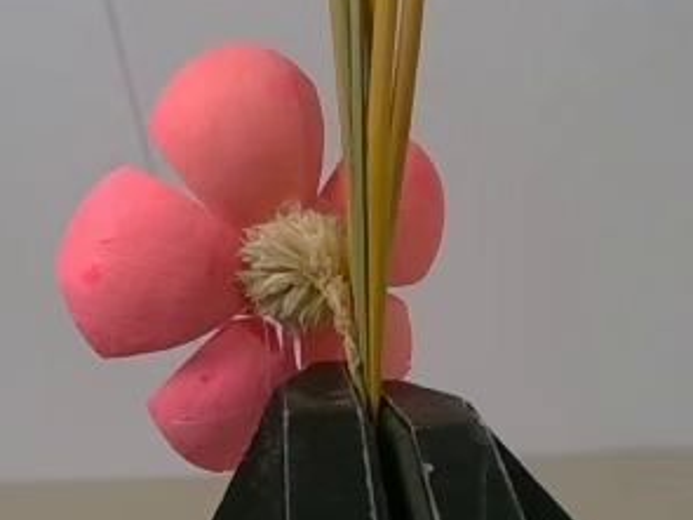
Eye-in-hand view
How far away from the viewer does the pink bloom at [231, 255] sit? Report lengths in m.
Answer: 0.106 m
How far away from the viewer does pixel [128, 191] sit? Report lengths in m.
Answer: 0.102 m
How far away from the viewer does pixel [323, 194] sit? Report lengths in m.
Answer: 0.112 m
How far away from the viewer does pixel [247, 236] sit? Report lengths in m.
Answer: 0.107 m
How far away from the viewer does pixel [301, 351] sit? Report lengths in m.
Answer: 0.109 m
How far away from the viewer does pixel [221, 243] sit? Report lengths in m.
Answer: 0.105 m
